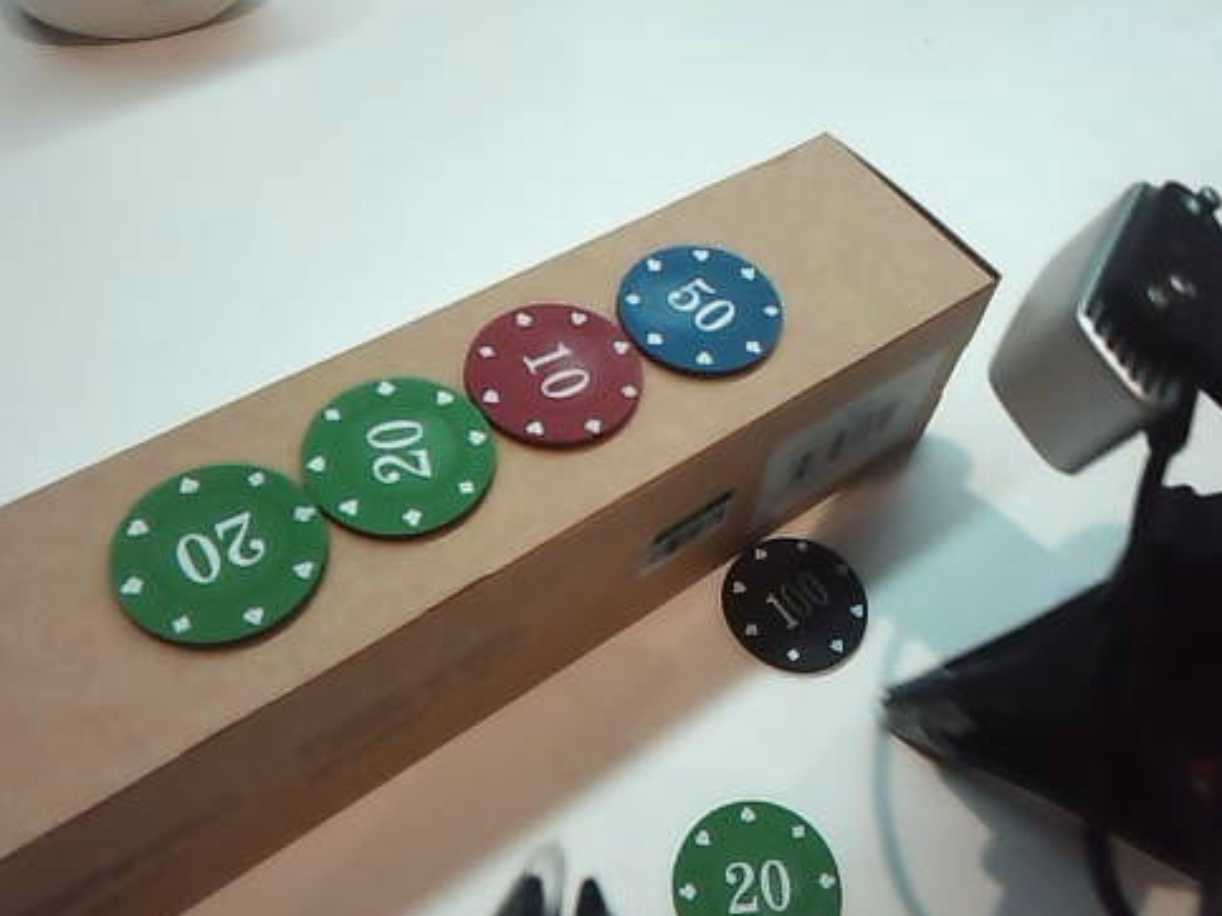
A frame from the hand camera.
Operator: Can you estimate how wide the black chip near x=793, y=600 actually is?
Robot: Looks like 1.5 inches.
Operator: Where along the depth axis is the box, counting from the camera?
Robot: 7.6 inches, roughly.
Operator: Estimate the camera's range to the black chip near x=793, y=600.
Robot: The depth is 12.0 inches.
